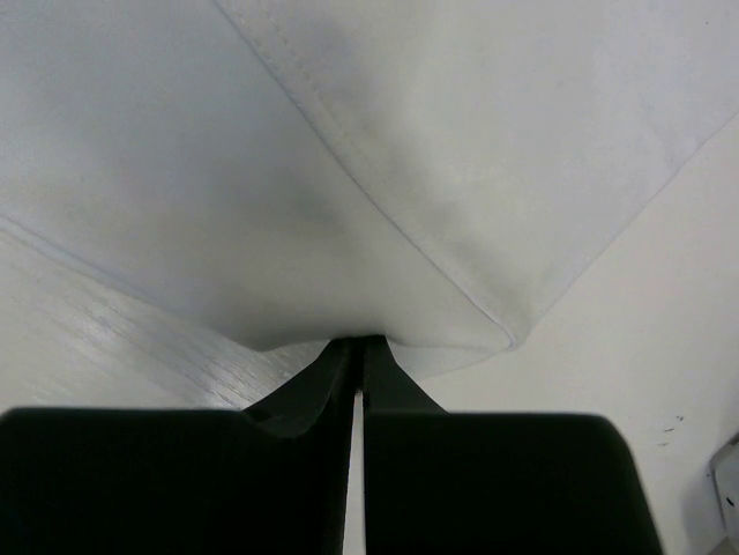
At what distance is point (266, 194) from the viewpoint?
0.125 meters

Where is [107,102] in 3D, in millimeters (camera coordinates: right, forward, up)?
(-62, 103, 39)

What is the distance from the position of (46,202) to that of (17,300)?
0.093 feet

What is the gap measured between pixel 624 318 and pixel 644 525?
0.740ft

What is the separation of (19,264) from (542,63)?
0.156 metres

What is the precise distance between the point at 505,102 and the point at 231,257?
0.315 feet

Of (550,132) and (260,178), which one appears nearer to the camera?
(260,178)

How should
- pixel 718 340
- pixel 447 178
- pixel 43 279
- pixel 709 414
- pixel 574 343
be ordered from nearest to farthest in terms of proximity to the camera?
pixel 43 279, pixel 447 178, pixel 574 343, pixel 718 340, pixel 709 414

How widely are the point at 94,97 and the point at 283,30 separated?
0.046 metres

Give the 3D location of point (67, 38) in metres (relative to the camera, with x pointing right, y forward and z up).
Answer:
(-0.067, 0.096, 0.050)

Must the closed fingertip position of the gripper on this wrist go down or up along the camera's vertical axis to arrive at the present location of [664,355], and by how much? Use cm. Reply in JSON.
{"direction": "down", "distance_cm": 2.8}

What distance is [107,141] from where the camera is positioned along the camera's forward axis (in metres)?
0.105

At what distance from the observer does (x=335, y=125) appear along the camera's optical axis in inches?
4.89

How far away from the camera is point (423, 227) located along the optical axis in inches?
5.82

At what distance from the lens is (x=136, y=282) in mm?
122

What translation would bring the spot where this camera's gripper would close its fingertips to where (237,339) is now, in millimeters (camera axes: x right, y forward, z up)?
(-38, -9, -1)

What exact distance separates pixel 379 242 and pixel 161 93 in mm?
72

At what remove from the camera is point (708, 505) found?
1.344 ft

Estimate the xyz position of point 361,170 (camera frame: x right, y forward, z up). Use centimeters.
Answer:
(-0.5, 13.2, 3.0)

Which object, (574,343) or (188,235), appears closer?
(188,235)

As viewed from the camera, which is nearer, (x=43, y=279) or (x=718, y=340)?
(x=43, y=279)

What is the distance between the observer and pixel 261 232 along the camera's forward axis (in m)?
0.128

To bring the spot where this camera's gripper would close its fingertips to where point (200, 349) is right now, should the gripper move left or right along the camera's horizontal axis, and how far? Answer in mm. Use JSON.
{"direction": "left", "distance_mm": 49}

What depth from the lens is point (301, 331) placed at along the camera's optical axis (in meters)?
0.147

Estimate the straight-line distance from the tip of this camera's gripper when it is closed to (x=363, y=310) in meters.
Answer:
0.007

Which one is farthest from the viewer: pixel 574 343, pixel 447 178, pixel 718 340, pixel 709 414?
pixel 709 414

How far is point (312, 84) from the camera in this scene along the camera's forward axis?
0.117 meters
